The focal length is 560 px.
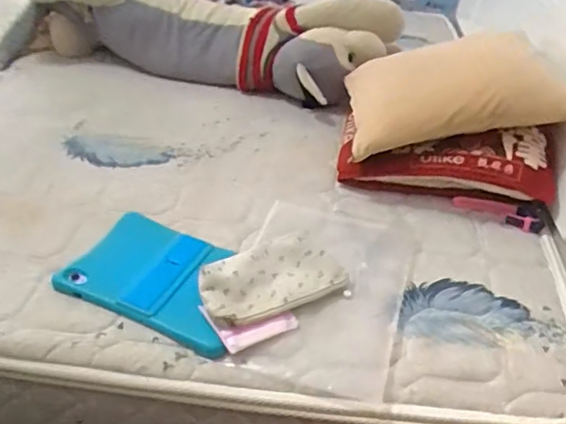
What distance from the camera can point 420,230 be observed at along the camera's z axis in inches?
35.40

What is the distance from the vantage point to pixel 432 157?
947mm

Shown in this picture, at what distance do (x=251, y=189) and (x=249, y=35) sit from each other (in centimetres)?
74.4

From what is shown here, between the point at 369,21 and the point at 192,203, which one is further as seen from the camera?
the point at 369,21

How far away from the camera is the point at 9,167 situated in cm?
97.9

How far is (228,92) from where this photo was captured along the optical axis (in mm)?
1498

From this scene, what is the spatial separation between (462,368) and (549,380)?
0.101m

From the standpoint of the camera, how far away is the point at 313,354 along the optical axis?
2.281ft

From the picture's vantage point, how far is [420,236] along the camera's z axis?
884mm

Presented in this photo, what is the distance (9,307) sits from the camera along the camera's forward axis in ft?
2.384

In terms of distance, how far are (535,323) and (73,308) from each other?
0.617m

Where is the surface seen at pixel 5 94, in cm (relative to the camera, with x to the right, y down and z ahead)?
(-60.0, -25.4, 120.7)

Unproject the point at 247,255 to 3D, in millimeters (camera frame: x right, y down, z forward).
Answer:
(-49, 61, 783)

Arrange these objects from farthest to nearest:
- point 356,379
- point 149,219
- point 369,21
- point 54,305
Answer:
point 369,21
point 149,219
point 54,305
point 356,379

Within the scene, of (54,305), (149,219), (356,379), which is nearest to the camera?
(356,379)

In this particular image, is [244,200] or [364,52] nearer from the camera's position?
[244,200]

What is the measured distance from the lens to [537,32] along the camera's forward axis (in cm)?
102.6

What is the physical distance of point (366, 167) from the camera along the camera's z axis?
97.8 centimetres

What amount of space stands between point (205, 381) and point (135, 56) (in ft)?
3.662

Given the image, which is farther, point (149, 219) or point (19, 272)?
point (149, 219)

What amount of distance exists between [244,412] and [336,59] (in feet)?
3.082

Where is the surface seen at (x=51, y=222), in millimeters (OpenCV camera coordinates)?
(-371, 17, 894)

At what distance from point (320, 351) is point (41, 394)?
34.9 centimetres
